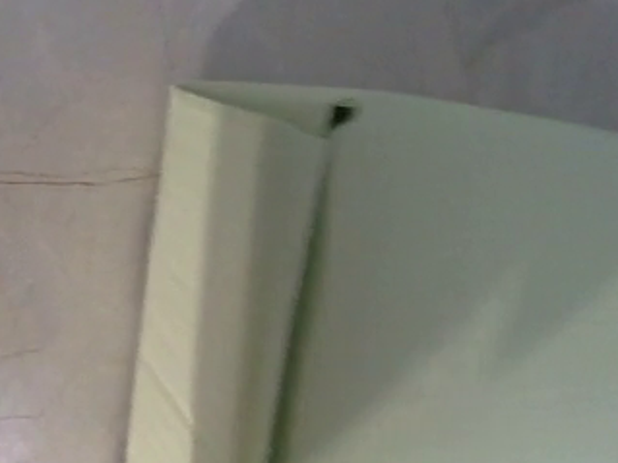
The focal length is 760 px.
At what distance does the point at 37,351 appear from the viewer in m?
0.12

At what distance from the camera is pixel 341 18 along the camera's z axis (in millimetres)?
133

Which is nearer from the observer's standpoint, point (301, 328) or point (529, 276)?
point (301, 328)

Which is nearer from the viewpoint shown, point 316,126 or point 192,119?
point 316,126

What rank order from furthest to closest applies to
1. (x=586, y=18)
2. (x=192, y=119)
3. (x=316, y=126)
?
(x=586, y=18)
(x=192, y=119)
(x=316, y=126)

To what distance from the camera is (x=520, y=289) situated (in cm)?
11.2

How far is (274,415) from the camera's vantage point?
3.59 inches

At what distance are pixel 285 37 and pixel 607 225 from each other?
0.06 m

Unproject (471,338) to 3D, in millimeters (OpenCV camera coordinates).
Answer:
(23, 15, 108)

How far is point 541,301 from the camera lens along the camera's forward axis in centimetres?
11.6

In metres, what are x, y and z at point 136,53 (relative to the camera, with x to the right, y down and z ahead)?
(-0.026, -0.026, 0.114)

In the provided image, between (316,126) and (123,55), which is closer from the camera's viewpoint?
(316,126)

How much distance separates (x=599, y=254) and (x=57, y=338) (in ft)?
0.28

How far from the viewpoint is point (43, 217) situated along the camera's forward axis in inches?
4.40

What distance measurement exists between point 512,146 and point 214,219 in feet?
0.13

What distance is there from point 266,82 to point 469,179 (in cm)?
4.2

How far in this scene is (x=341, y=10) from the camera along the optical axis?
0.434 feet

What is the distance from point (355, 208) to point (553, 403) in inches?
2.24

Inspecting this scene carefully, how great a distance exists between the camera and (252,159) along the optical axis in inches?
3.54

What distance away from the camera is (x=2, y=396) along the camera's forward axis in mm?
115

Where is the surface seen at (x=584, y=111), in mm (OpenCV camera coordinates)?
(59, -26, 174)

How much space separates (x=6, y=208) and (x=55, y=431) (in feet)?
0.13

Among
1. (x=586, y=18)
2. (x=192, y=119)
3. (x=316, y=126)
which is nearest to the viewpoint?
(x=316, y=126)
